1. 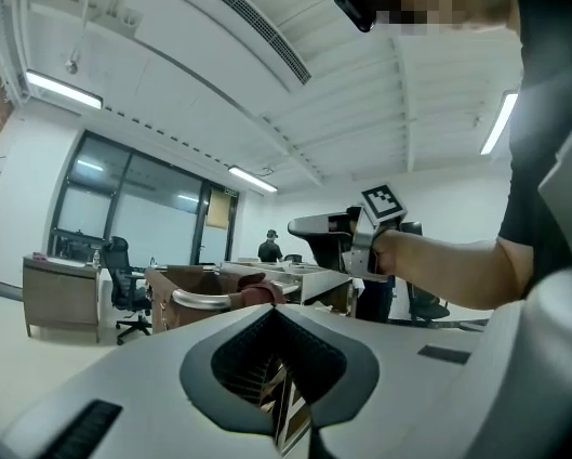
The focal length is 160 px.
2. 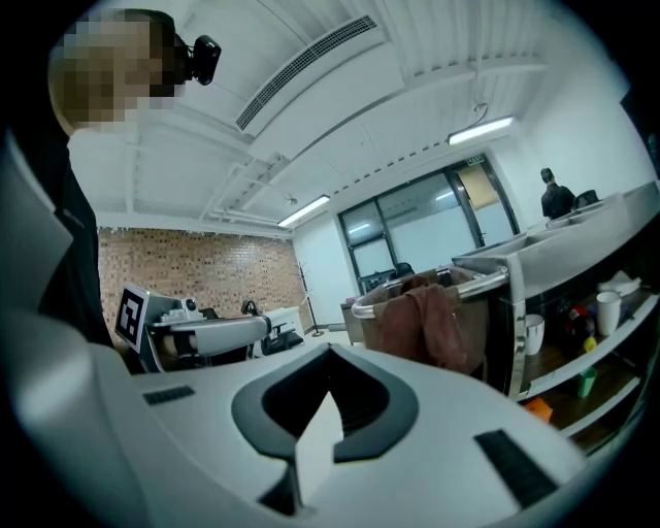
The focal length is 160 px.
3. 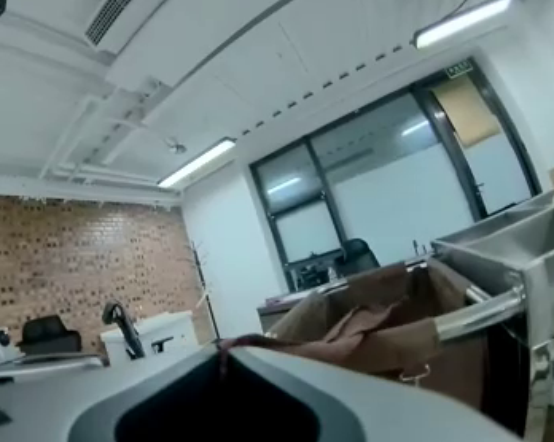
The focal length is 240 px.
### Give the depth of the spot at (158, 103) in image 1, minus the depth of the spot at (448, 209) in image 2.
-3.5 ft

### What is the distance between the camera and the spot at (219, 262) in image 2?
8.2 ft

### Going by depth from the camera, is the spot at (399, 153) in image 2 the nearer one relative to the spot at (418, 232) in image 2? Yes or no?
Yes

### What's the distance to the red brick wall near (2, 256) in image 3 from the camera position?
4.6 ft

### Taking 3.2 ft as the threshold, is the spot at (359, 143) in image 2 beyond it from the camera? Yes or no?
Yes

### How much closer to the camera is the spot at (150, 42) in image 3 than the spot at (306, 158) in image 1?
6.4 ft

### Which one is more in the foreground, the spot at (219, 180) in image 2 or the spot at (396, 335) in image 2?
The spot at (396, 335) in image 2

